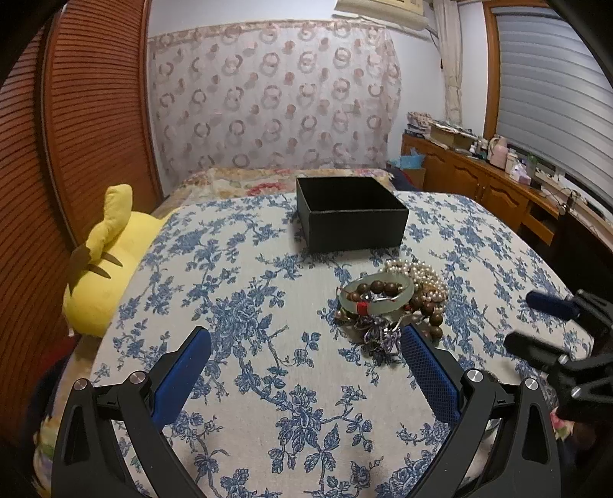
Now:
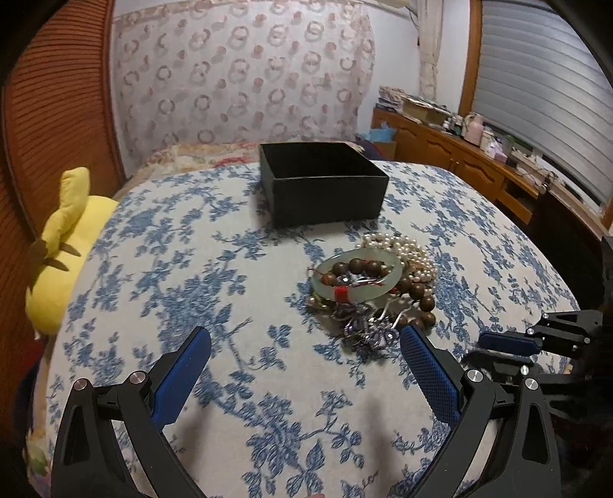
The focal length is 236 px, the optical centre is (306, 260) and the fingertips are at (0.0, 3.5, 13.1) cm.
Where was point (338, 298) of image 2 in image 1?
[359, 312]
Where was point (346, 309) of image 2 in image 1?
[366, 320]
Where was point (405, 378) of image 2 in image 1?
[412, 380]
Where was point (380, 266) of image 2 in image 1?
[397, 287]
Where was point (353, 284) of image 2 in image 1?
[373, 301]
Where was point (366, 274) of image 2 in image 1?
[385, 294]
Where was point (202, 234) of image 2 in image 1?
[246, 255]
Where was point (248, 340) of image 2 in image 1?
[284, 343]
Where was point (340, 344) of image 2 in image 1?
[360, 350]
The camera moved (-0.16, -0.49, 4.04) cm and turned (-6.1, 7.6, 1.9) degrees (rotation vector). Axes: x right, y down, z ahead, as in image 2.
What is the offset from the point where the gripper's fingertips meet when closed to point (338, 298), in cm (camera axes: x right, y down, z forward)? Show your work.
In image 1: (359, 312)
Lens distortion: too large to triangulate
Depth by eye ≈ 15.4 cm
Right of the camera = (x − centre x) × depth ÷ focal length = (338 − 306) × 15.4 ÷ 236 = 2.1 cm
Down from the camera = (y − centre y) × depth ÷ focal length = (298 − 260) × 15.4 ÷ 236 = 2.5 cm
Offset = (right, down, depth) − fingertips = (2.1, 2.5, 15.4) − (0.0, 3.5, 13.1) = (2.1, -1.0, 2.3) cm
Between the fingers? no
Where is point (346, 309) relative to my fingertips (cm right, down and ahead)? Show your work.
In image 1: (366, 320)
Lens distortion: too large to triangulate
Depth by eye ≈ 15.6 cm
Right of the camera = (x − centre x) × depth ÷ focal length = (346 − 306) × 15.6 ÷ 236 = 2.6 cm
Down from the camera = (y − centre y) × depth ÷ focal length = (309 − 260) × 15.6 ÷ 236 = 3.2 cm
Offset = (right, down, depth) − fingertips = (2.6, 3.2, 15.6) − (0.0, 3.5, 13.1) = (2.6, -0.3, 2.5) cm
Between the fingers? no
